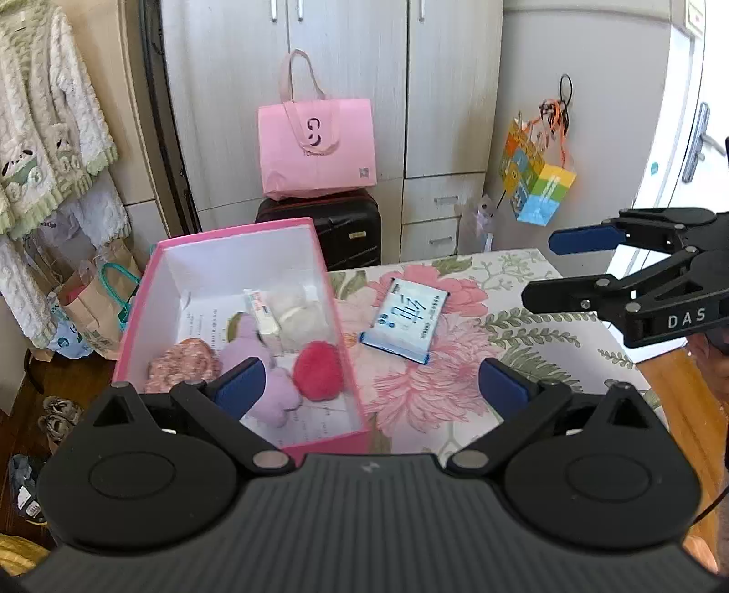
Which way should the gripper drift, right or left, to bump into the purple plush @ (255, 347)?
left
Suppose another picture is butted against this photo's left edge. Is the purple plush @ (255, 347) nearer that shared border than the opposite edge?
yes
